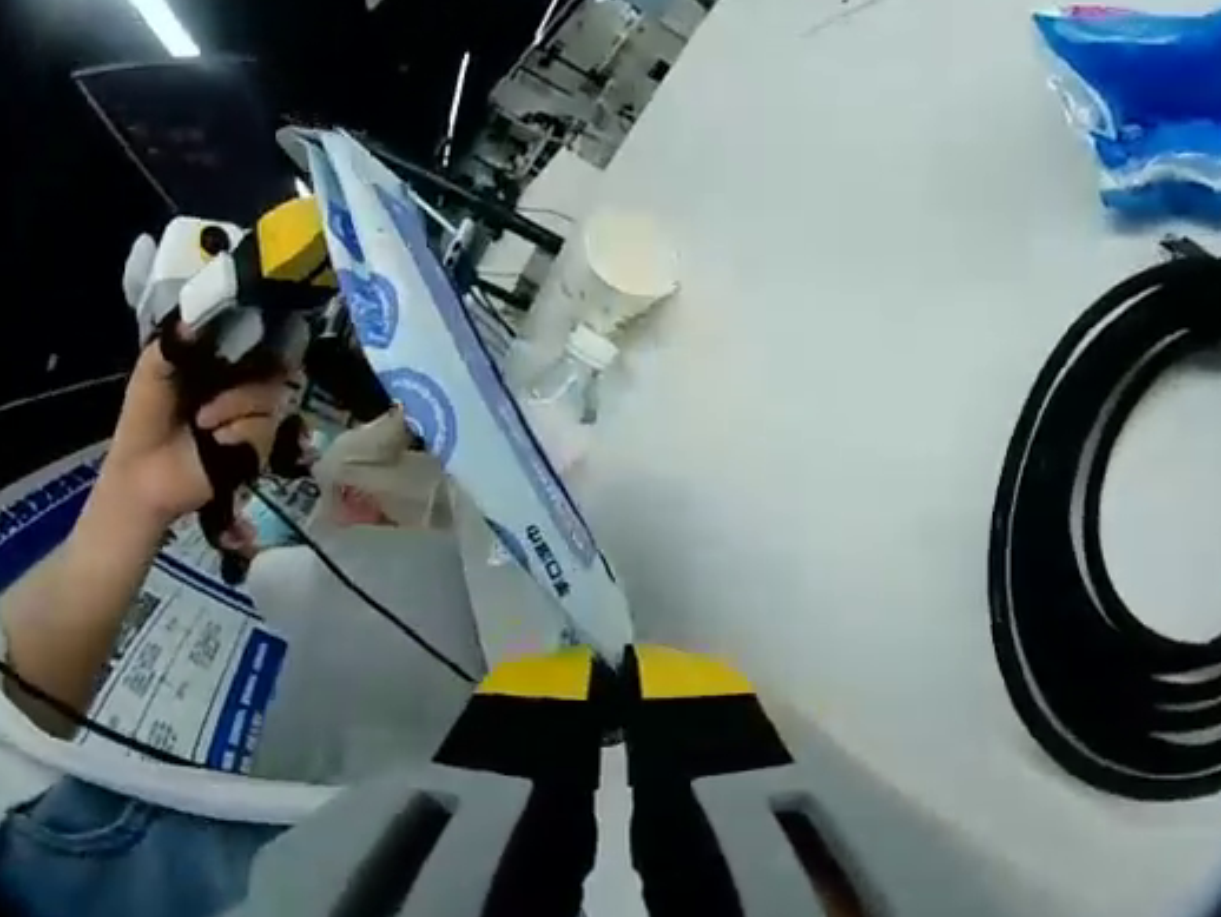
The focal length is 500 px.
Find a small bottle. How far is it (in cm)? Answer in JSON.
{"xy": [559, 401], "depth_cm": 32.1}
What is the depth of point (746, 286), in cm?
24.6
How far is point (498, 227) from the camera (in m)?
0.789
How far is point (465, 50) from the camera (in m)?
4.167
